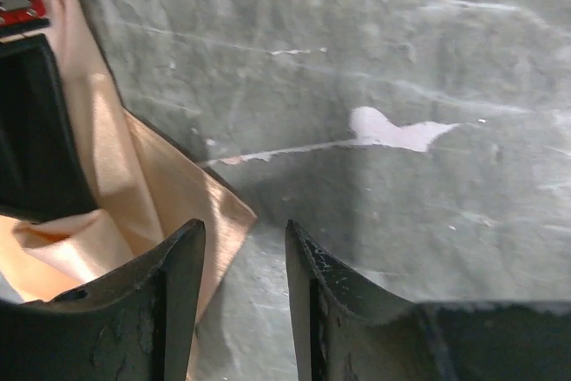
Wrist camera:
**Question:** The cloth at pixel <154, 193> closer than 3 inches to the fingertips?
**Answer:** Yes

